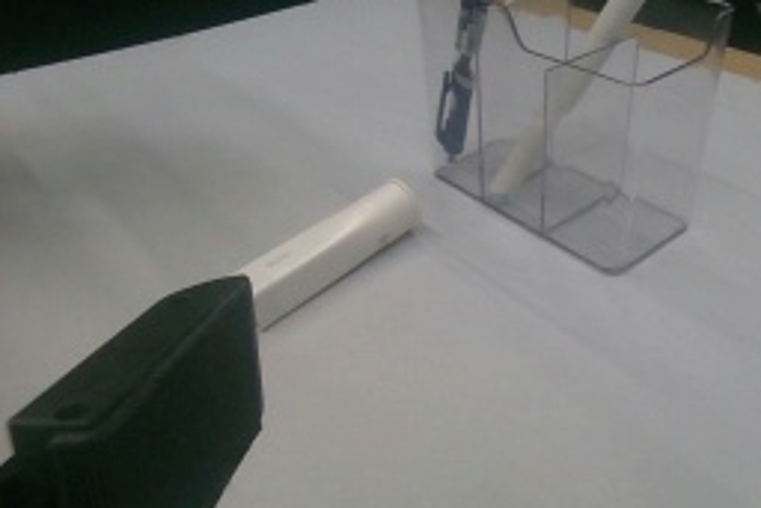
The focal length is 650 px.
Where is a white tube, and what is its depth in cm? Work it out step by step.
Position in the image: (331, 248)
Edges: (314, 227), (344, 272)
Span in the image = √((344 − 314)² + (272 − 227)²) = 54 px
Real span ≈ 2.2 cm
Distance from the camera = focal length × real span ÷ span in the image = 650 × 2.2 ÷ 54 = 26.5 cm
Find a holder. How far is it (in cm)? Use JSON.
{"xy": [572, 123], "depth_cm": 25.4}
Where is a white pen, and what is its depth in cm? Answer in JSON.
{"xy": [527, 147], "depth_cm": 28.0}
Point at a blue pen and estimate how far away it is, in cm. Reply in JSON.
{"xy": [471, 34], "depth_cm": 27.7}
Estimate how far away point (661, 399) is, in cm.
22.3
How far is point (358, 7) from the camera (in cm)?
61.3
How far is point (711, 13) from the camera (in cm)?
25.0
